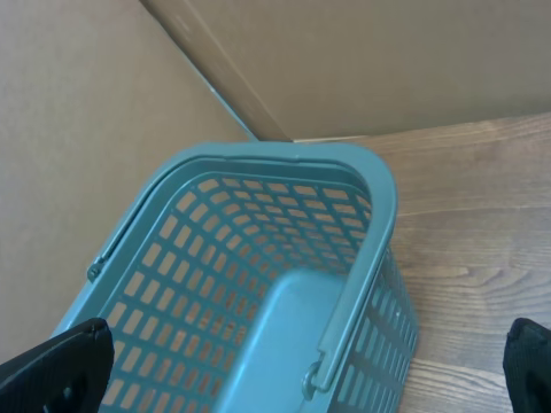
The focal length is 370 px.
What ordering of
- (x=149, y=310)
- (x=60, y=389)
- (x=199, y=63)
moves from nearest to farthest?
(x=60, y=389) < (x=149, y=310) < (x=199, y=63)

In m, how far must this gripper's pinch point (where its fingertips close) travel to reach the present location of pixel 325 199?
0.261

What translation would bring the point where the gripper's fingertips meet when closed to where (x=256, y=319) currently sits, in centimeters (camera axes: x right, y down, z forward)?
(-3.2, 13.2, 45.4)

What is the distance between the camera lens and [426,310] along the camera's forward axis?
1.523 feet

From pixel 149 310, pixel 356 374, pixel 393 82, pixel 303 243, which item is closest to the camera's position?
pixel 356 374

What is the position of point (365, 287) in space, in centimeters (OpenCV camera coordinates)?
(5.5, 4.9, 22.4)

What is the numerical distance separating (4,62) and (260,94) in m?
0.415

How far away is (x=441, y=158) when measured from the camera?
57.6cm

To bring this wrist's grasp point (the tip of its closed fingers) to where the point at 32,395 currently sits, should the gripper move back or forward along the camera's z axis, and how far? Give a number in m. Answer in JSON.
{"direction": "back", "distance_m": 0.023}

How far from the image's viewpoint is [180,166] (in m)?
0.436

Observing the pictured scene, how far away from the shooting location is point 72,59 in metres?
0.584

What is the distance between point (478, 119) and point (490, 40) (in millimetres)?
138

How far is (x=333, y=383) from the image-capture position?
209 mm

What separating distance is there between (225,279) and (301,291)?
0.118 metres

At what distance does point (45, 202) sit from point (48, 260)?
8.3 cm

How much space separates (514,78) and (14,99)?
2.274 feet

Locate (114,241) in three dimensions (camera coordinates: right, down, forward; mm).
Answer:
(-172, 38, 410)

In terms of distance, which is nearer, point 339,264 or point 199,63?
point 339,264

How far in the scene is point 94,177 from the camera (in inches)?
23.86

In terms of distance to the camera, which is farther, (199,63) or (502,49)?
(199,63)

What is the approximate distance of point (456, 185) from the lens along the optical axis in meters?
0.536

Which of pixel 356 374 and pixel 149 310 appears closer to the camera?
pixel 356 374

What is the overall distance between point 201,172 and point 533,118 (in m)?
0.485

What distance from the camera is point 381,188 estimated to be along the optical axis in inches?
9.98

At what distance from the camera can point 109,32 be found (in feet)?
2.078

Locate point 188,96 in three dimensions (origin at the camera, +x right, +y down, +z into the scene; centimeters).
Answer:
(-17.4, -22.3, 77.0)

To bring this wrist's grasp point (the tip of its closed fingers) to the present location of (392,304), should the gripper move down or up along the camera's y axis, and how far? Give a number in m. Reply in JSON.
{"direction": "down", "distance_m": 0.053}
